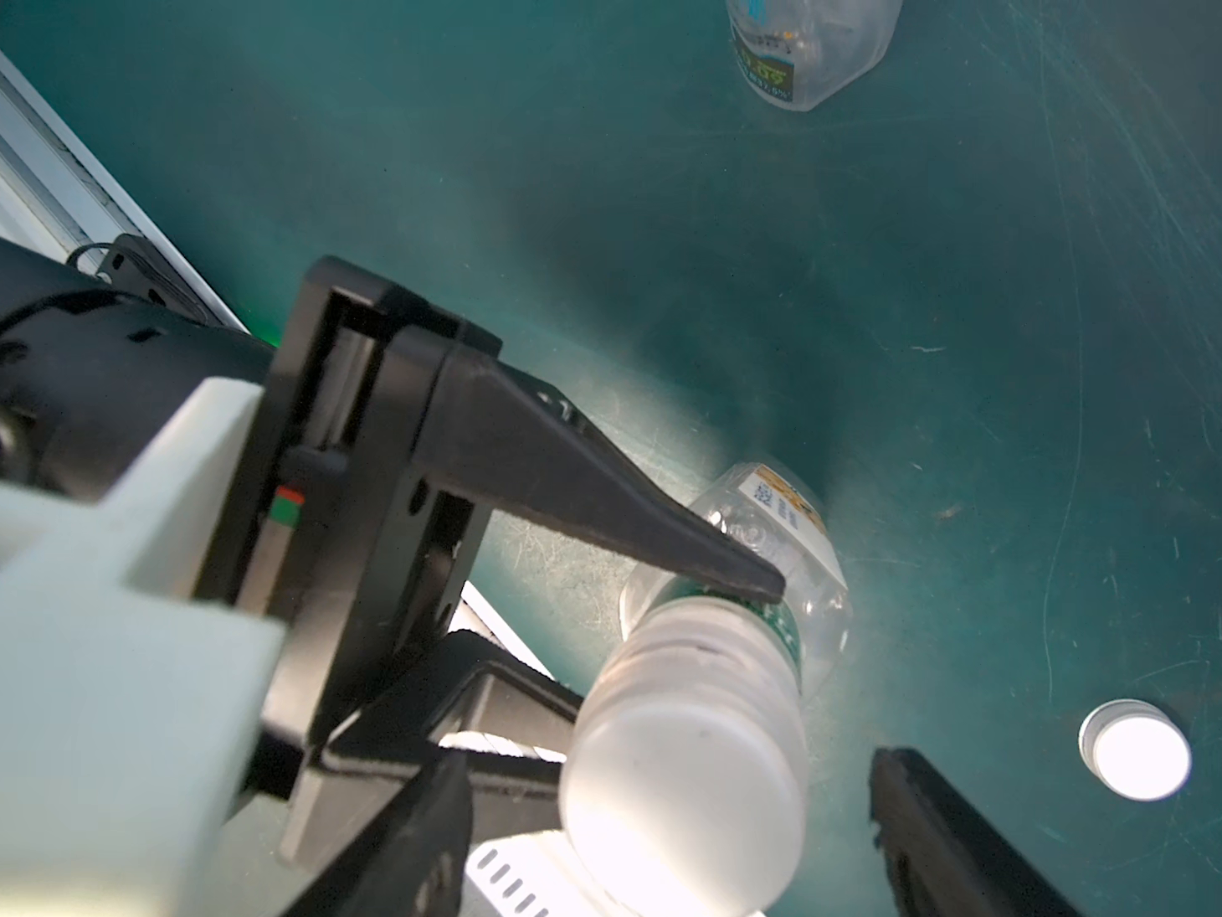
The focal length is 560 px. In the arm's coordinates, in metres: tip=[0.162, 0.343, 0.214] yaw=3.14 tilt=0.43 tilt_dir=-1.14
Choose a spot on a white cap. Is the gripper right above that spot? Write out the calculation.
White cap: pixel (684, 808)
Going straight down, the gripper lands at: (664, 792)
Gap right in the image ≈ 0.004 m
Gap up in the image ≈ 0.002 m
Image right, in the arm's axes = (cos(yaw), sin(yaw)) = (cos(3.14), sin(3.14)) = (-1.000, 0.002)
Image up, in the arm's axes = (-sin(yaw), cos(yaw)) = (-0.002, -1.000)
Move = gap right × image right + gap up × image up = 0.004 × (-1.000, 0.002) + 0.002 × (-0.002, -1.000) = (-0.004, -0.002) m
New position = tip + move = (0.162, 0.343) + (-0.004, -0.002) = (0.158, 0.341) m
Length of the move = √((-0.004)² + (-0.002)²) = 0.004 m
Lined up (within 0.02 m)? 0.004 < 0.02, so yes
